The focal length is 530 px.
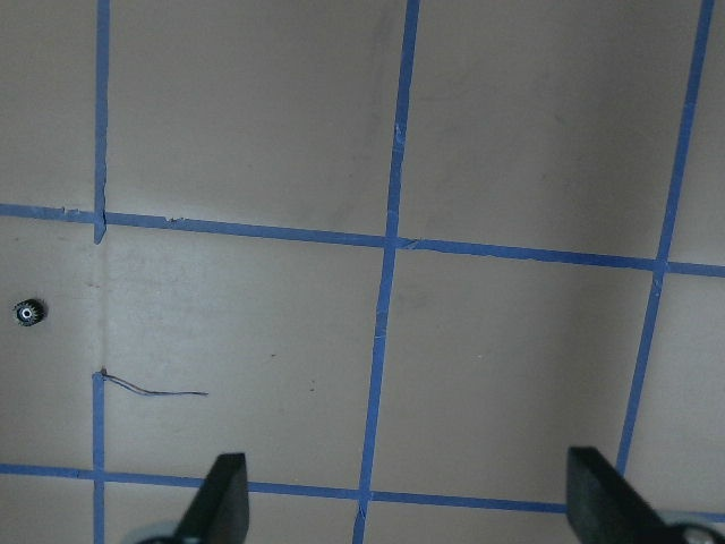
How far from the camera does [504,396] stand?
480 millimetres

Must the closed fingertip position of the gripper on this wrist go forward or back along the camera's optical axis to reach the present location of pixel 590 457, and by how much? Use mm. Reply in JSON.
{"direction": "back", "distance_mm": 25}

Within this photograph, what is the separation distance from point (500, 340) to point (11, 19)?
0.479 metres

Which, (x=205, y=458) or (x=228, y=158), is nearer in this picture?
(x=228, y=158)

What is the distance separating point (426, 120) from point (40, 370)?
400 mm

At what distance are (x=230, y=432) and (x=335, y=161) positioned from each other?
262 millimetres

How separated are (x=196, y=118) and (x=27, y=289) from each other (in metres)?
0.209

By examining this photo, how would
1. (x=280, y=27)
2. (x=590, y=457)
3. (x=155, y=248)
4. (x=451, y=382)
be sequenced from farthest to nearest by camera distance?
1. (x=451, y=382)
2. (x=155, y=248)
3. (x=280, y=27)
4. (x=590, y=457)

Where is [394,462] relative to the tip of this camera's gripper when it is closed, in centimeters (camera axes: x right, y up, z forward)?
(1.7, -11.8, 33.0)

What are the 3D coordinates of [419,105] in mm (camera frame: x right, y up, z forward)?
(46, 137, 429)

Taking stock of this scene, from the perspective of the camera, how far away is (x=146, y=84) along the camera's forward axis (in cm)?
42.2

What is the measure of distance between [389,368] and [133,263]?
240 mm

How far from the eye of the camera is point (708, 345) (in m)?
0.474

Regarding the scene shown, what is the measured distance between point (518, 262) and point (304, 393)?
0.731 feet

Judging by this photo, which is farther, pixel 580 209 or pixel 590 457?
pixel 580 209

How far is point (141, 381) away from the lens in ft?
1.541

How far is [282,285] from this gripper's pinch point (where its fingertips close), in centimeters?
31.1

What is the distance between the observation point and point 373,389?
0.476 meters

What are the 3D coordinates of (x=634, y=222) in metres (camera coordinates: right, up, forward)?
(0.233, 0.044, 0.452)

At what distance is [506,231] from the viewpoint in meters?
0.451

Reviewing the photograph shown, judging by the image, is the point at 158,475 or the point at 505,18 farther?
the point at 158,475

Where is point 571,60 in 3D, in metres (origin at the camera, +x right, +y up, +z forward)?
(0.168, 0.173, 0.425)

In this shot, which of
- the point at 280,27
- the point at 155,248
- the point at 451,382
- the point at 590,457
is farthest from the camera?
the point at 451,382

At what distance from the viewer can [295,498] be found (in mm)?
496

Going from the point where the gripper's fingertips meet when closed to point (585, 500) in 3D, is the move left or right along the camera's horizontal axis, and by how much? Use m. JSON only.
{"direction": "right", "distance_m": 0.044}

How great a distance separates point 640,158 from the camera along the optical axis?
0.441 m

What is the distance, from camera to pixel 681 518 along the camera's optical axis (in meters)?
0.508
